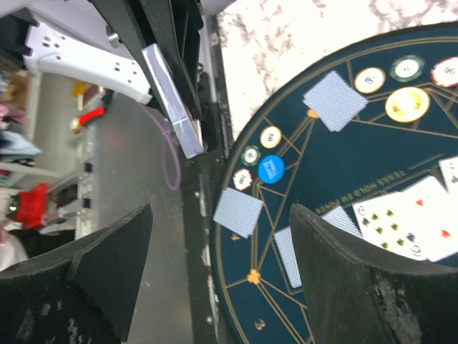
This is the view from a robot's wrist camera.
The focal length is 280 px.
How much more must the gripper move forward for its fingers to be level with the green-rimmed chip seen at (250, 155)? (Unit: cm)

about 28.6 centimetres

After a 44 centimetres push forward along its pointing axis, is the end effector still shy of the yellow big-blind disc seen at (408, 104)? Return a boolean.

false

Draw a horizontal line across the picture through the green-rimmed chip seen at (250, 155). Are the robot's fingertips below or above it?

below

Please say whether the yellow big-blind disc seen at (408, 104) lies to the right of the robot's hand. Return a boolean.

true

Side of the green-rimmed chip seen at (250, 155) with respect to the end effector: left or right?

right

